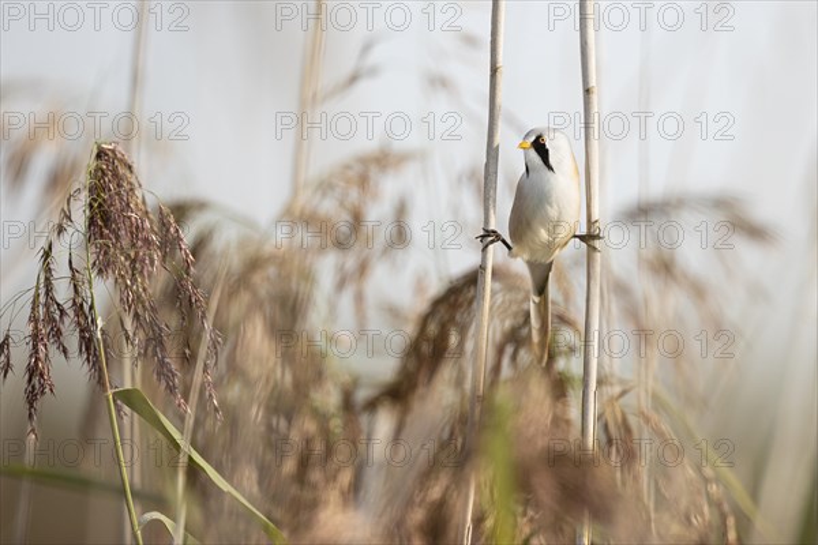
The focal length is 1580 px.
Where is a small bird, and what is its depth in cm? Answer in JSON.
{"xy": [543, 217], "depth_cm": 95.3}
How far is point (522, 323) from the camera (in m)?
0.999
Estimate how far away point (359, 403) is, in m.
1.113
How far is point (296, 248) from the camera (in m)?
1.102
